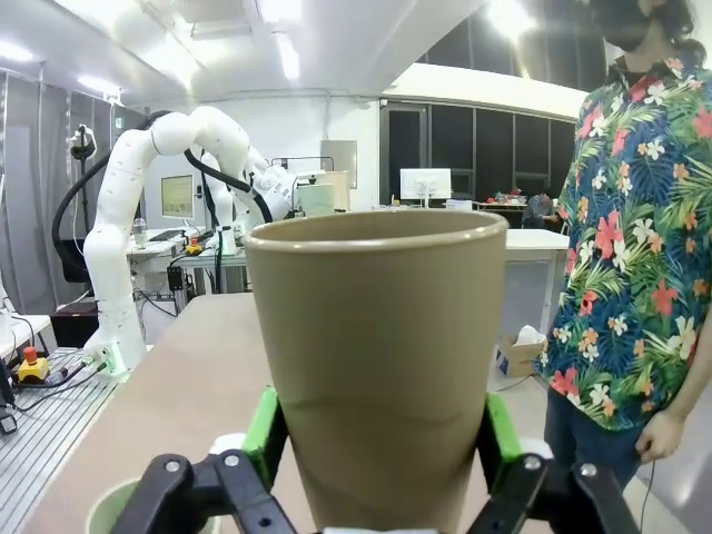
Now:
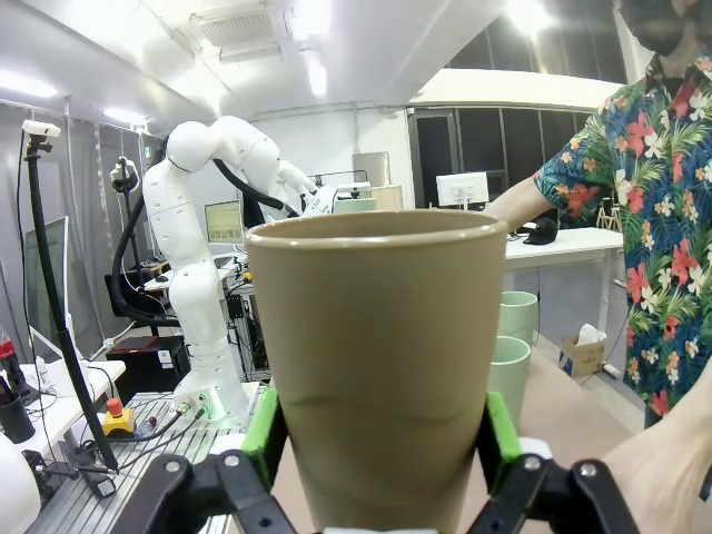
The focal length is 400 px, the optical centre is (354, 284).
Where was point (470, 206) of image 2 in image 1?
[431, 201]
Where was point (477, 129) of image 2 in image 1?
[449, 127]
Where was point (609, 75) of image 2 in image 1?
[589, 85]
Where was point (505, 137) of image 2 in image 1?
[476, 137]
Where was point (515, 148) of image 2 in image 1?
[485, 148]
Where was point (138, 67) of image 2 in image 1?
[111, 37]
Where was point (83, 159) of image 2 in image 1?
[53, 125]
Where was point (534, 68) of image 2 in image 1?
[514, 71]
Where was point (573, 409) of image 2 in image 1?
hidden
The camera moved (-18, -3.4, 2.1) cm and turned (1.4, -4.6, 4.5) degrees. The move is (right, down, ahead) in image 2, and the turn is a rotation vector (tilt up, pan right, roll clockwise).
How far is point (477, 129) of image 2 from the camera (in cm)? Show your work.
In image 1: (449, 127)
Lens distortion: too large to triangulate
Depth by eye ≈ 601.9 cm
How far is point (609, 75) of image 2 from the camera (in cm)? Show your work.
In image 1: (589, 85)
Lens distortion: too large to triangulate
Depth by eye ≈ 481.9 cm
